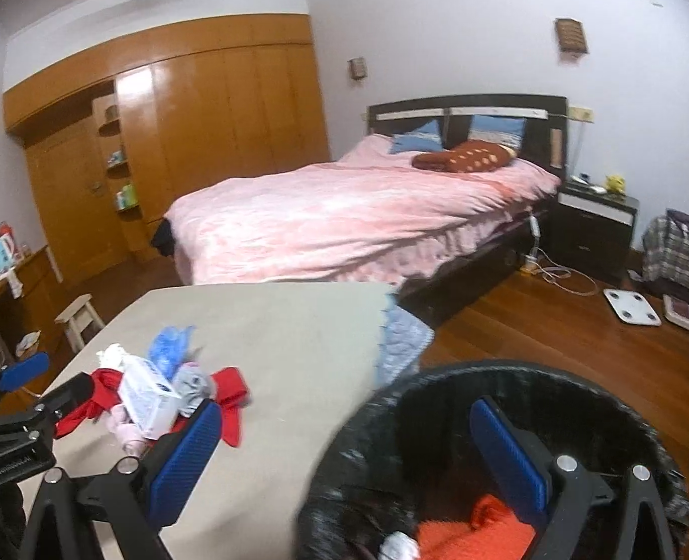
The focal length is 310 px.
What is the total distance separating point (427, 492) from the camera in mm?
277

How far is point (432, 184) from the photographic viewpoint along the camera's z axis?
1.182m

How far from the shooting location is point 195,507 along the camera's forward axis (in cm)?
19.1

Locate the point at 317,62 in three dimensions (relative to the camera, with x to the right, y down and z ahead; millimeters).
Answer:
(-333, -2716, 3129)

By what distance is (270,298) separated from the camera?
513mm

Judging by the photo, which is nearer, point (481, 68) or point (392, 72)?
point (481, 68)

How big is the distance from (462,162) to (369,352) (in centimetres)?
140.9

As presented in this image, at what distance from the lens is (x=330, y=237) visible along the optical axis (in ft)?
2.736

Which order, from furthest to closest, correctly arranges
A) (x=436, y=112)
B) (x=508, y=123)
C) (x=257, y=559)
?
(x=436, y=112) → (x=508, y=123) → (x=257, y=559)

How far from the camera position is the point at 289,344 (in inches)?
15.56

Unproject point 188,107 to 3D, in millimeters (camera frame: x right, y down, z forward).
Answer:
(-1580, -1813, 2524)

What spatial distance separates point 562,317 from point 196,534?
1420 mm

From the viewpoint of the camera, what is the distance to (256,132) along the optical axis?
3.072 m

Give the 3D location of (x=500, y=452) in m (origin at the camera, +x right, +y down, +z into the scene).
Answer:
(0.048, 0.051, 0.074)

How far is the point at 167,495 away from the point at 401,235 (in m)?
0.920

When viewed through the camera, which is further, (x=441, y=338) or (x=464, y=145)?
(x=464, y=145)

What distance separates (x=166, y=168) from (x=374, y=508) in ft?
10.875

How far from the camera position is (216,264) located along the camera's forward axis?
725 millimetres

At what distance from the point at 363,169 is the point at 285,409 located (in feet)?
5.718

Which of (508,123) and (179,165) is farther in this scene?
(179,165)

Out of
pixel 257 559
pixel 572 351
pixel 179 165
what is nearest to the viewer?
pixel 257 559

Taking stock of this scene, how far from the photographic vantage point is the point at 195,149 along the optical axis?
273.4 centimetres

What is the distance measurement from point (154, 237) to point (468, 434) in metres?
2.076
